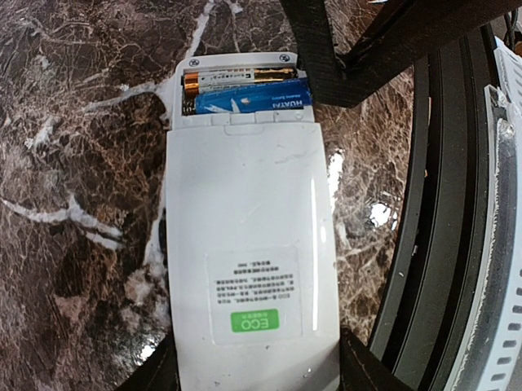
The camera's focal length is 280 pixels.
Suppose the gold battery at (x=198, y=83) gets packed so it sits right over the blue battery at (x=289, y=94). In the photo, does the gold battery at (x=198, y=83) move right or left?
Right

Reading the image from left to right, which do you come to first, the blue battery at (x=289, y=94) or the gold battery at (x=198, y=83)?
The gold battery

